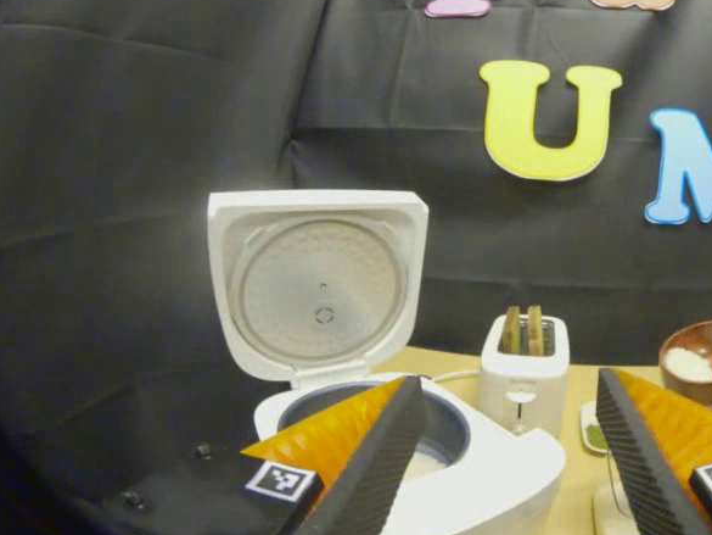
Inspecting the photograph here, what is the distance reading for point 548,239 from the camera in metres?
0.849

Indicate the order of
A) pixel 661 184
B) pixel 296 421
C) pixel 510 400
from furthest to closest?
pixel 661 184
pixel 510 400
pixel 296 421

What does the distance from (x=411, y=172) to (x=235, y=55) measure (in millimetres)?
595

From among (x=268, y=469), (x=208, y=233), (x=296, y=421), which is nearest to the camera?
(x=268, y=469)

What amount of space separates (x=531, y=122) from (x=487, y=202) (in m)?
0.252

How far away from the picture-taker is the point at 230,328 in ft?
1.384

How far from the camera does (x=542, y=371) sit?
1.630ft

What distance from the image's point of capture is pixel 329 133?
40.45 inches

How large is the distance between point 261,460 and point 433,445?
1.484ft

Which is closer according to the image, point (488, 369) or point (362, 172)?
point (488, 369)

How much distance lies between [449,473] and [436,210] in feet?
2.511

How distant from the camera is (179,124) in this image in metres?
0.796

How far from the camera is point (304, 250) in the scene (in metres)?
0.426

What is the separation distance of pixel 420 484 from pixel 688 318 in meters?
0.902

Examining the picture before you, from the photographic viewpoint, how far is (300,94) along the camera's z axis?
1.053 meters

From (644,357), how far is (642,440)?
3.342ft

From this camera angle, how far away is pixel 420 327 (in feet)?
3.458

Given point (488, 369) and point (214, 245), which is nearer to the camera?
point (214, 245)

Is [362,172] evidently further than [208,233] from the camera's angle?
Yes

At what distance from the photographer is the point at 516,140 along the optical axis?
819mm

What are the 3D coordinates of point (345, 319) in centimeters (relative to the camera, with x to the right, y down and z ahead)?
(-1.7, 7.5, 49.5)

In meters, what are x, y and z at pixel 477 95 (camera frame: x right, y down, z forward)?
(0.279, -0.484, 0.841)

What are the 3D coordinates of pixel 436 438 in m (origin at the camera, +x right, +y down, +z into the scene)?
(0.084, 0.260, 0.471)
